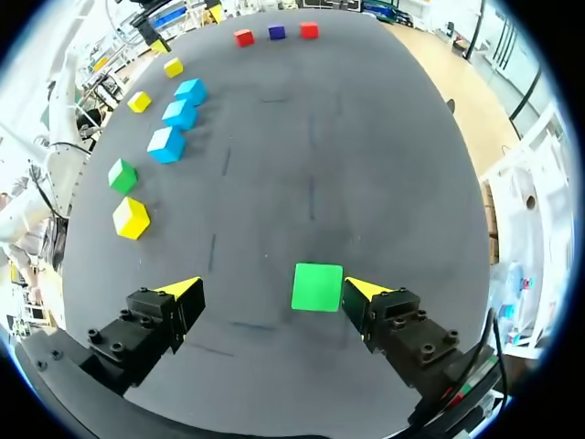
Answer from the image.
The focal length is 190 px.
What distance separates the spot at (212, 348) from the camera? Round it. ~13 cm.
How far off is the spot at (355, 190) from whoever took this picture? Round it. ~16 cm.
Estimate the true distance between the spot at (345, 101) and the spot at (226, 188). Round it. ~17 cm.
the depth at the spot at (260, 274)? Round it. ~15 cm.
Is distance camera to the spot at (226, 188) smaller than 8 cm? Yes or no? No.
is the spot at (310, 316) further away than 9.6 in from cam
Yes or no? No.
